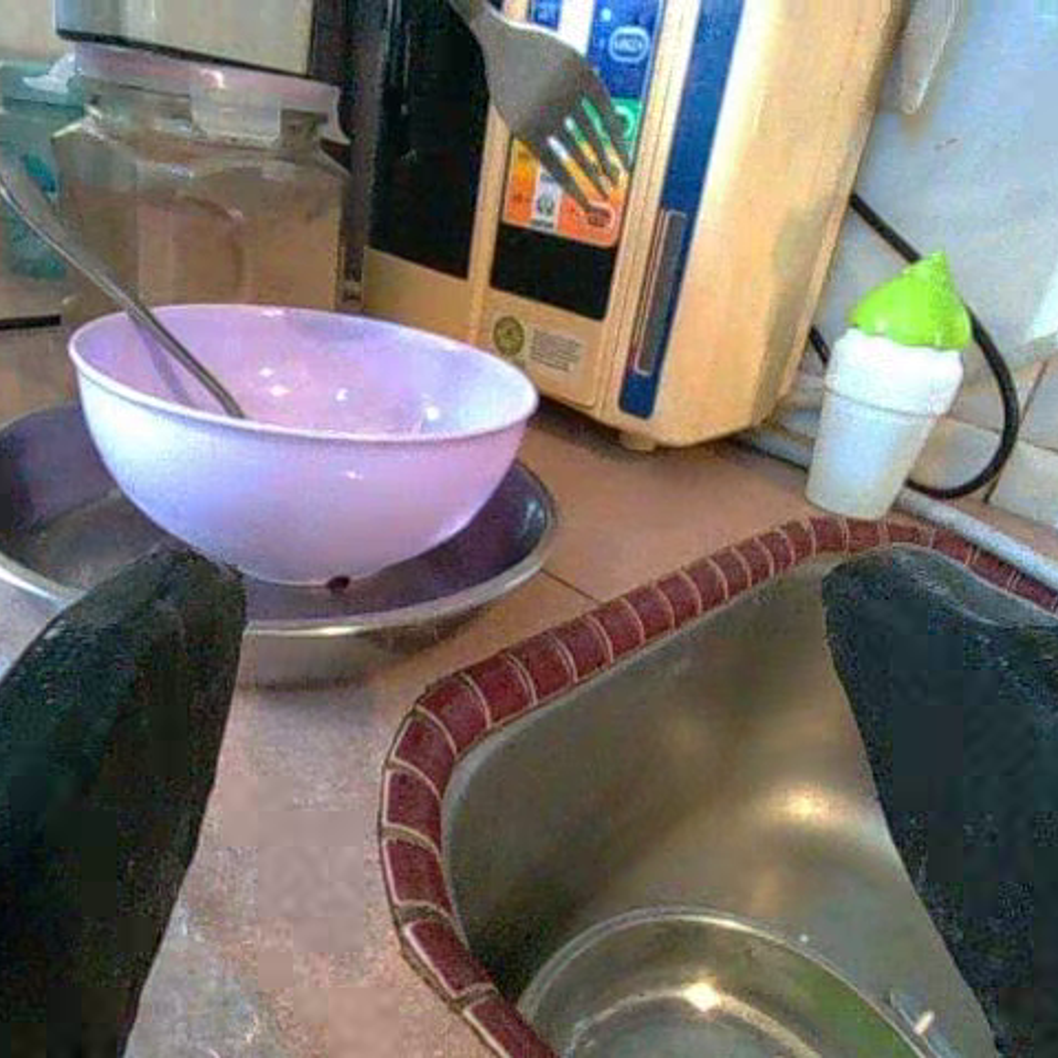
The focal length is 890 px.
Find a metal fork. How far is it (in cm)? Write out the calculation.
Location: (545, 95)
Opposite edges: (502, 118), (587, 62)
Size in the image = √((587 - 502)² + (118 - 62)²) = 102 px
Actual size ≈ 2.4 cm
Distance from the camera = focal length × actual size / size in the image = 890 × 2.4 / 102 = 20.9 cm
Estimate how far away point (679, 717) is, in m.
0.340
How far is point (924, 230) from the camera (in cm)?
44.9
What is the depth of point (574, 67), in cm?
21.1
